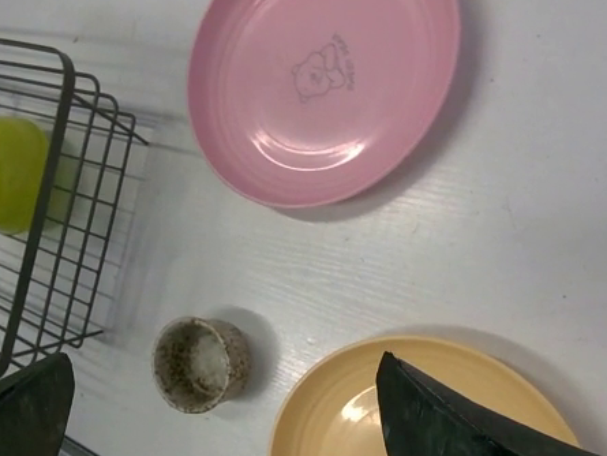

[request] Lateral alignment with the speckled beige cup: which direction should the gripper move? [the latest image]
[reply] left
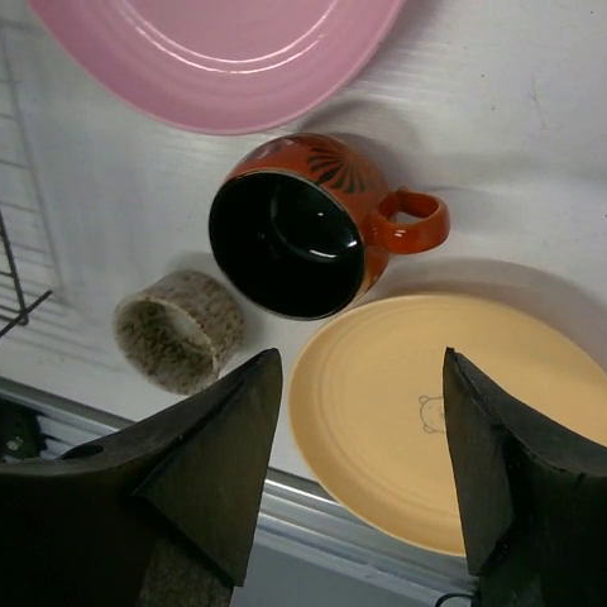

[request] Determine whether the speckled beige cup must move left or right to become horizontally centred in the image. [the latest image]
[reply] right
